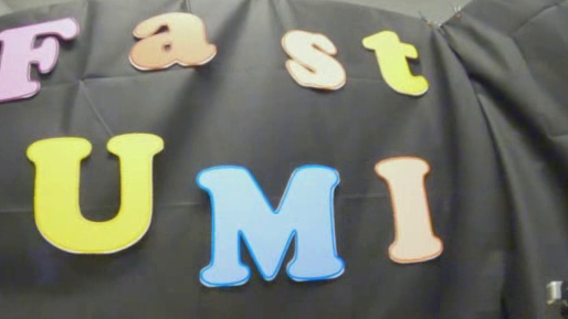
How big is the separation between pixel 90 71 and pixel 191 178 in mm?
478

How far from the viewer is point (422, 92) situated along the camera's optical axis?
1044mm

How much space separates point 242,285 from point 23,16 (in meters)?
1.22

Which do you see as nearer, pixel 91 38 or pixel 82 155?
pixel 82 155

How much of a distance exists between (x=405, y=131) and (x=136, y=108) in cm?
75.7

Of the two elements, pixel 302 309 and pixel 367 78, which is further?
pixel 367 78

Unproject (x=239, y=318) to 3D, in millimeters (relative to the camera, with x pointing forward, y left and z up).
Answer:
(774, 87, -432)

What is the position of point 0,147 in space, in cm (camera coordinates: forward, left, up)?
(73.4, 74.9, 7.5)

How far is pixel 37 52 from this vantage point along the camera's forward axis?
0.87 metres

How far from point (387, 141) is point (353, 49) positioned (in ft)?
1.13

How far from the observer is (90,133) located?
2.710 ft

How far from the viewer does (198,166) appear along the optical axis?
34.13 inches

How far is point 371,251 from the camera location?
88.0 cm

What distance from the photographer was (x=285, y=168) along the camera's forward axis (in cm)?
91.6

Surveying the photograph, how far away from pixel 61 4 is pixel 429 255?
4.698 ft

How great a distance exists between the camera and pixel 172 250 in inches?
30.69

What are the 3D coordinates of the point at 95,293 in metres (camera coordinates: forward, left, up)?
(0.694, 0.437, -0.363)

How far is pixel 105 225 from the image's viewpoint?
0.75 metres

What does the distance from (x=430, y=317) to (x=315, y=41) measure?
0.96 m

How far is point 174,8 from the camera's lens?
102.1 centimetres
